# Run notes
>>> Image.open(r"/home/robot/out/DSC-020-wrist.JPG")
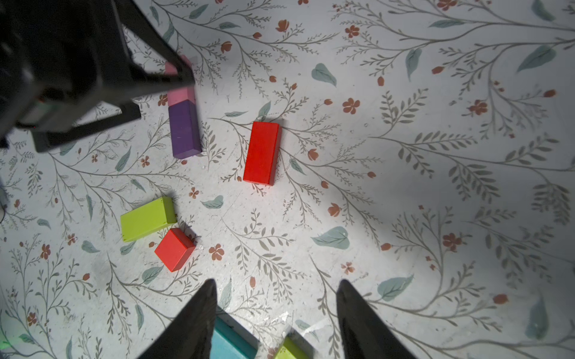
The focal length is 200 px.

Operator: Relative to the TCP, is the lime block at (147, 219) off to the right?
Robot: no
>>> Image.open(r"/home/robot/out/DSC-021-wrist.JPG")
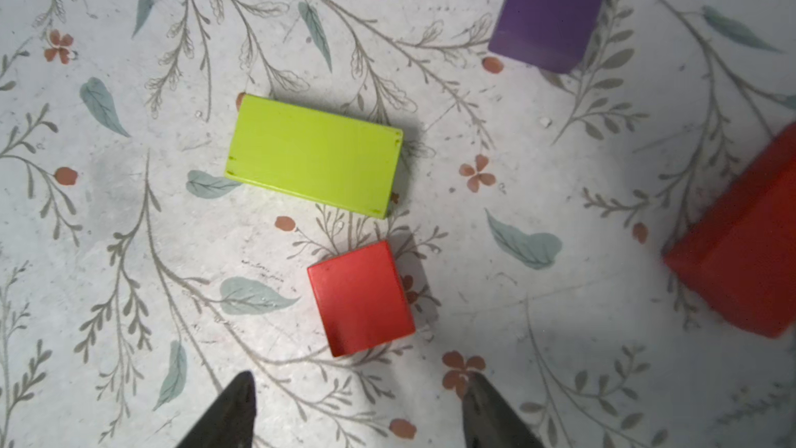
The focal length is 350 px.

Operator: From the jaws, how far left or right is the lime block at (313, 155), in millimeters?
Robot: 18 mm to the left
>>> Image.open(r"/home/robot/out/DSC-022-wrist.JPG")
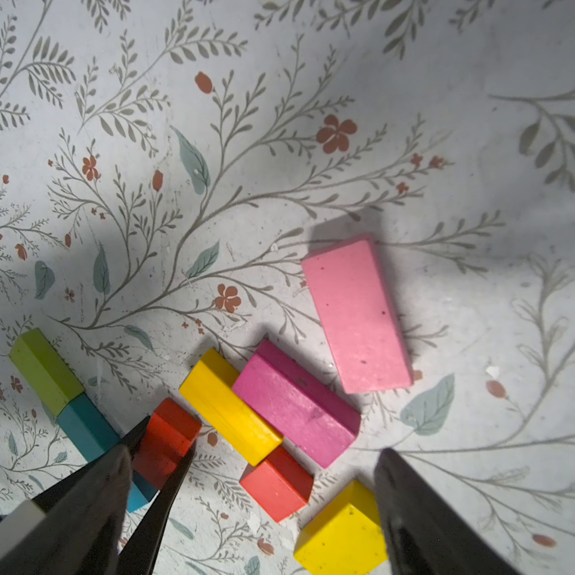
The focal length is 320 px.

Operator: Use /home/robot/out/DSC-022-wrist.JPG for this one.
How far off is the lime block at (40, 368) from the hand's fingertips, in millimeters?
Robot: 215 mm
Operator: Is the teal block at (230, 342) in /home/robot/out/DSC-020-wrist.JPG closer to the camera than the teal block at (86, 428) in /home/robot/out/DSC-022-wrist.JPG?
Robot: yes
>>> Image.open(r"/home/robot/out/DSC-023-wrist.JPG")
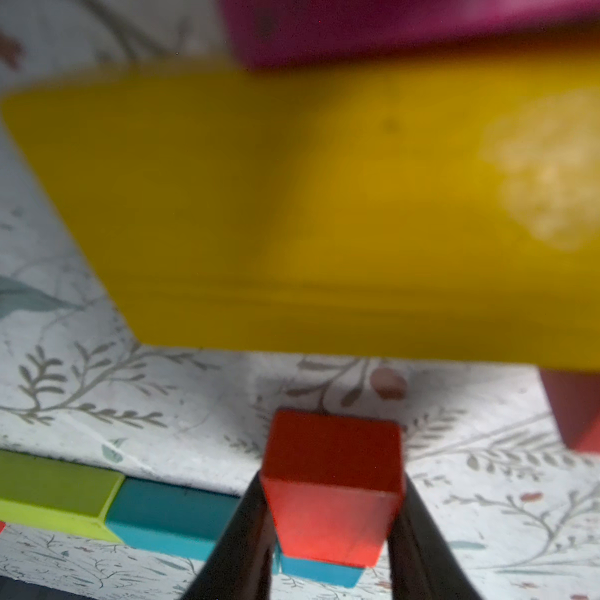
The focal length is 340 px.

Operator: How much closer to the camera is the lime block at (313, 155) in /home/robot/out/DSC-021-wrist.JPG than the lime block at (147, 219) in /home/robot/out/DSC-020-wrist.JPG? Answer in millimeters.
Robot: 103 mm
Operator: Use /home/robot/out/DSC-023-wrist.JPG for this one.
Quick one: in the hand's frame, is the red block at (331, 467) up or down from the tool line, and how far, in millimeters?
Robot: 27 mm up
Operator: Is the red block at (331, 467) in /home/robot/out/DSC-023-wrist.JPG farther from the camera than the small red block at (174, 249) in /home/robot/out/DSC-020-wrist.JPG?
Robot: no
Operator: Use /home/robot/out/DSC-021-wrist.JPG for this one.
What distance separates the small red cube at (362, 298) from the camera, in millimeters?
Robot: 116 mm
